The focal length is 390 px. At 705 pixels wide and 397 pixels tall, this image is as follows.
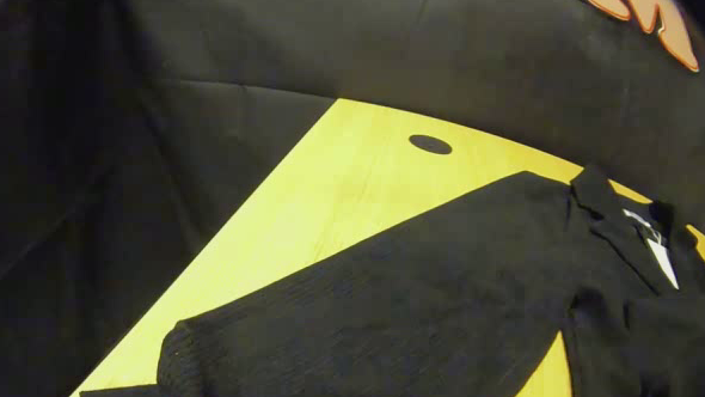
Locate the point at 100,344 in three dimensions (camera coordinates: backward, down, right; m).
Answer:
(-0.502, 0.291, -0.424)

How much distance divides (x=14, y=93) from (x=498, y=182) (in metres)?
0.548

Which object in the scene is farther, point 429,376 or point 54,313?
point 54,313

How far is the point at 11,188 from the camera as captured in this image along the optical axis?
0.317 m

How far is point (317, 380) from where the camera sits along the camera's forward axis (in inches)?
5.54

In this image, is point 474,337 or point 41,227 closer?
point 474,337

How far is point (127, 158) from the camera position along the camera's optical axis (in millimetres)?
594

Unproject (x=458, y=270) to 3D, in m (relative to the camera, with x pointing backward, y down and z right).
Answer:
(-0.232, 0.047, 0.070)

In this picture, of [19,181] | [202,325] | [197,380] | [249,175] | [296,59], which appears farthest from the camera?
[249,175]

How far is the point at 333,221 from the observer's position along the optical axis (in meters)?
0.252

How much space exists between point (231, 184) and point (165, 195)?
0.139 m

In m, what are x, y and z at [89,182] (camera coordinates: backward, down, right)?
(-0.483, -0.042, -0.400)

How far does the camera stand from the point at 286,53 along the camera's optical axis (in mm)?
569

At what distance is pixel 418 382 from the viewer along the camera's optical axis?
6.01 inches

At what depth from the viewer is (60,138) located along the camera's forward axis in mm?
401

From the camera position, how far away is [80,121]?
17.67 inches

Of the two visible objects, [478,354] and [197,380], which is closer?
[197,380]

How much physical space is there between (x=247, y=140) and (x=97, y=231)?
0.322 metres

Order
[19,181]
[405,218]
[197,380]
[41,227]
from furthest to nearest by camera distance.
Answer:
1. [41,227]
2. [19,181]
3. [405,218]
4. [197,380]

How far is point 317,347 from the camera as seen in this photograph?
0.157 metres

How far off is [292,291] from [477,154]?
14.10 inches

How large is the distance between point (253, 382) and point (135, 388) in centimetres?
4.9

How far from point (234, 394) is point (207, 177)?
644mm
